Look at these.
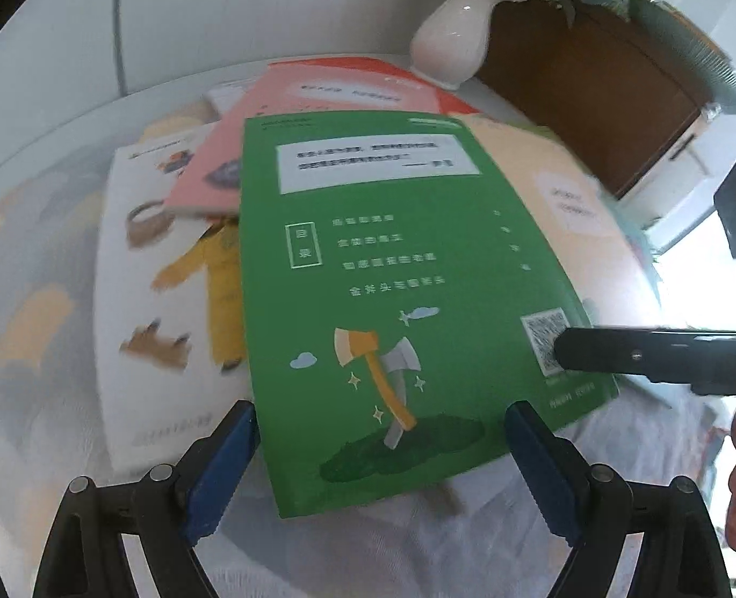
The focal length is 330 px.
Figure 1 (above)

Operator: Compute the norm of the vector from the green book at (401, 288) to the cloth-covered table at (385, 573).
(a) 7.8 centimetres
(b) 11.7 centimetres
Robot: (b)
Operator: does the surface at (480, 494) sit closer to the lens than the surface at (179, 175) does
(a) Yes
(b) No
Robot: (a)
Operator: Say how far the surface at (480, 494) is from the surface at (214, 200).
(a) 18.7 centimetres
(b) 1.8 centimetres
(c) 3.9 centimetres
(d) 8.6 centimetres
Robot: (a)
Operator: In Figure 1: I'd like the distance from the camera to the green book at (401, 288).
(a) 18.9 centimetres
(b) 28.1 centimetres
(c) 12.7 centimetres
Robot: (c)
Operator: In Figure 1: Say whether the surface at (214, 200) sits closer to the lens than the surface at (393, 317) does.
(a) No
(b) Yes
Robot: (a)
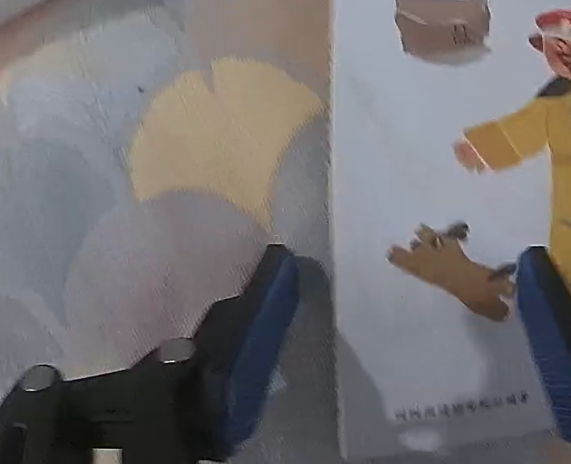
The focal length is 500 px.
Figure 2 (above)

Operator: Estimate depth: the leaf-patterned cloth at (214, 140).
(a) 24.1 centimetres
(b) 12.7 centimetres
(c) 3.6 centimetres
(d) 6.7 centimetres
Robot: (b)
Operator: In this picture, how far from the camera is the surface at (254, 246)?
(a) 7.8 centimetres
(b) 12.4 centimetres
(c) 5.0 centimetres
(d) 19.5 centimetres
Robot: (b)
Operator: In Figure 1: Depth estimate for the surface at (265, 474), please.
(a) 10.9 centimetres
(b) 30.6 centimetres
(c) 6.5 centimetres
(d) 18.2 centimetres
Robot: (a)
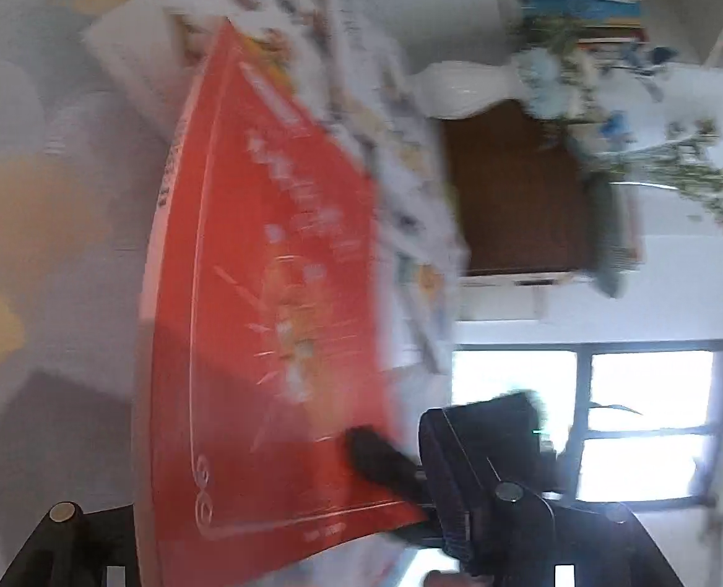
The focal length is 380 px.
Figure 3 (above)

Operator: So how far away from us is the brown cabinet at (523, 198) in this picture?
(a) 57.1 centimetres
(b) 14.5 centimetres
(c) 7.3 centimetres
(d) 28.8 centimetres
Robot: (a)
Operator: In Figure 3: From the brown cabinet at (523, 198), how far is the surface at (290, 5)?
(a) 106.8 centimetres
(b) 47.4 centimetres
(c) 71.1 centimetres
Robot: (b)
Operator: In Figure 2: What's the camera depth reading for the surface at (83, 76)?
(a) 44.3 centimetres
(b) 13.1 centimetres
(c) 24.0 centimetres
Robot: (b)
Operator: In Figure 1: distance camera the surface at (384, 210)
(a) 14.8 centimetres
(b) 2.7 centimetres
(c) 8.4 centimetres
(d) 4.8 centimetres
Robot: (a)
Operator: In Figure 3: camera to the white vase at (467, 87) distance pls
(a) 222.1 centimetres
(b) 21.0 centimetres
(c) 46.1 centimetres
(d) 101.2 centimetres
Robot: (c)
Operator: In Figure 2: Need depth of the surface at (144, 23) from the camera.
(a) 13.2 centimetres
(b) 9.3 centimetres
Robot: (a)
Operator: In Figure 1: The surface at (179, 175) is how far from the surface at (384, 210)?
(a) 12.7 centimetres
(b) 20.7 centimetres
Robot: (a)
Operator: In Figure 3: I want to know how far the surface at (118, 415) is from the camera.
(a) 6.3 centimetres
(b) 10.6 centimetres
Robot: (b)
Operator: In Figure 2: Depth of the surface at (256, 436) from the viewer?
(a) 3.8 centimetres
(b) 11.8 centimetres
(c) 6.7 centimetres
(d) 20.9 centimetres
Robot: (b)
